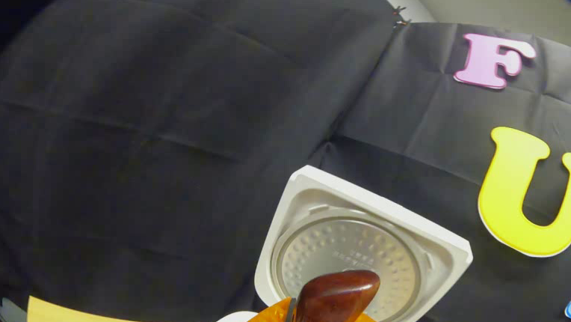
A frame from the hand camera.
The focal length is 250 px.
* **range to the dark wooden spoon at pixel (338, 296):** 0.068 m
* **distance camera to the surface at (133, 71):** 0.490 m
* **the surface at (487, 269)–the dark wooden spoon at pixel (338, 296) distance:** 0.490 m
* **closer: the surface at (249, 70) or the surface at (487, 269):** the surface at (487, 269)
